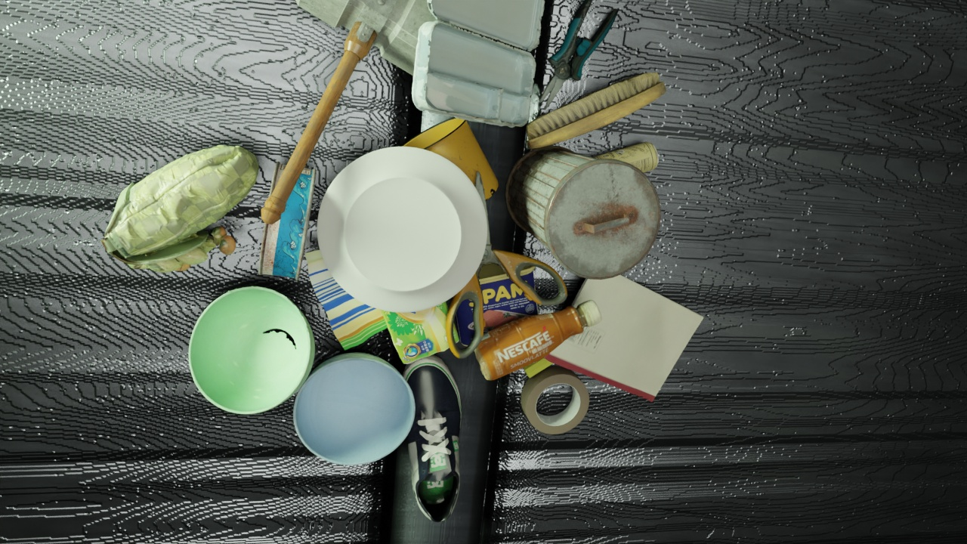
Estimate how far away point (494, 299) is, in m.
0.887
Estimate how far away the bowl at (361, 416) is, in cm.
90.1
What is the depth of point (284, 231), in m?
0.769
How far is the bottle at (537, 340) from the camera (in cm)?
87.9
